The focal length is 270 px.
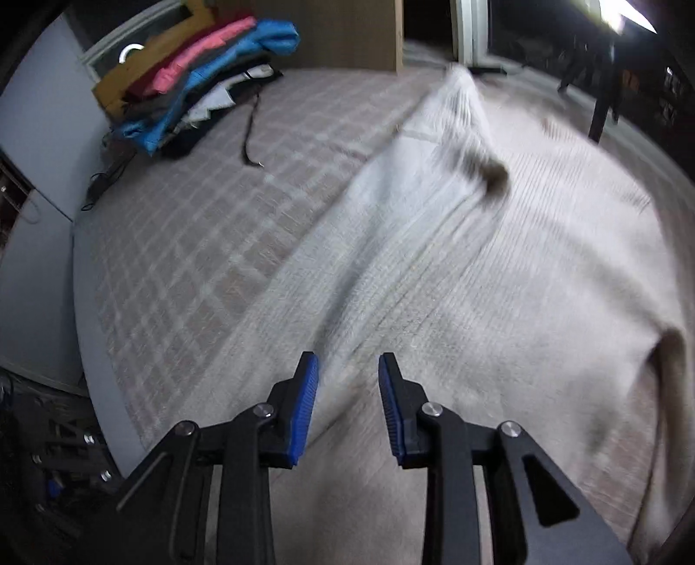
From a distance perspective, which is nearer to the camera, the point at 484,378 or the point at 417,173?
the point at 484,378

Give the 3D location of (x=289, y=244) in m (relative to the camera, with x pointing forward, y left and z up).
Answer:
(0.193, 0.043, 0.033)

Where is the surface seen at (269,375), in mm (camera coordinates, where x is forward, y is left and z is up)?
(150, 46, -51)

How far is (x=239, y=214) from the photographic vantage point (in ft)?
0.740

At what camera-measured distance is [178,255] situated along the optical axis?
226mm

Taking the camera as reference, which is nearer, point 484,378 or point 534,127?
point 484,378

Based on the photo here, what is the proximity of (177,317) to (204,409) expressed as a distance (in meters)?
0.087

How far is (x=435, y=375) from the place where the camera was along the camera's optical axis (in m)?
0.129

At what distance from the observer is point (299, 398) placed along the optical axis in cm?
8.5

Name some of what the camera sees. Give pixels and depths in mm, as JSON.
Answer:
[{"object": "thin dark strap", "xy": [248, 130], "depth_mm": 298}]

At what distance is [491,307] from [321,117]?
10.79 inches

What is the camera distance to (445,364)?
13.0 centimetres

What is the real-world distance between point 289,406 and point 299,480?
0.256ft

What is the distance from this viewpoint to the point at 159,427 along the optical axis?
15.3 centimetres

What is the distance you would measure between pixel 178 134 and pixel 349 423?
18.70 inches

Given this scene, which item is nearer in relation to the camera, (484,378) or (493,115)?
(484,378)

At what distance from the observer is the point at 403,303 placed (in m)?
0.148

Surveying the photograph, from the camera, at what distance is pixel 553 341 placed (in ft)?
0.387
